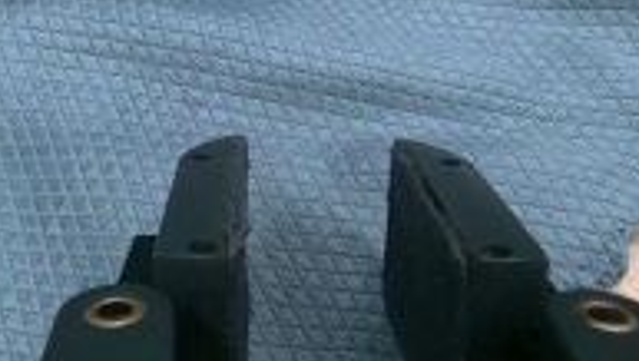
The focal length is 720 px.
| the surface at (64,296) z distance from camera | 0.106 m |
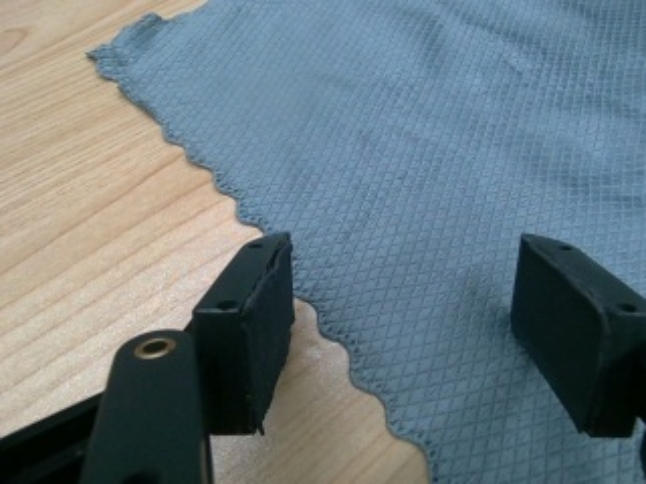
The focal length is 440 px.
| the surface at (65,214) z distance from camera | 0.131 m |
